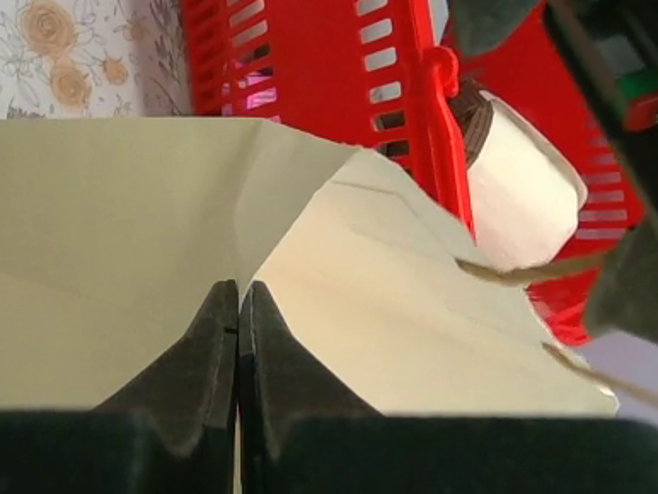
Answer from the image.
Q1. what's the gap in depth from the spot at 588,16 to the spot at 309,24
Answer in a sentence.
A1. The distance from the camera to the spot at 309,24 minus the distance to the spot at 588,16 comes out to 29.4 cm.

Q2. Does the camera see the spot at 46,43 from a shorter distance than the spot at 427,22?
A2. no

Q3. distance from camera to the spot at 609,157? Answer in a sentence.
A3. In camera coordinates, the spot at 609,157 has a depth of 57.6 cm.

Q4. In three-dimensional space, how far apart are the spot at 309,24 and the spot at 609,157? Answer in a sentence.
A4. The distance from the spot at 309,24 to the spot at 609,157 is 30.7 cm.

Q5. distance camera the spot at 427,41
Answer in a sentence.
A5. From where the picture was taken, the spot at 427,41 is about 32.7 cm away.

Q6. If you measured straight from the spot at 588,16 to the spot at 427,41 with a ruler, what would you get? Answer in a sentence.
A6. Taking depth into account, the spot at 588,16 and the spot at 427,41 are 23.8 cm apart.

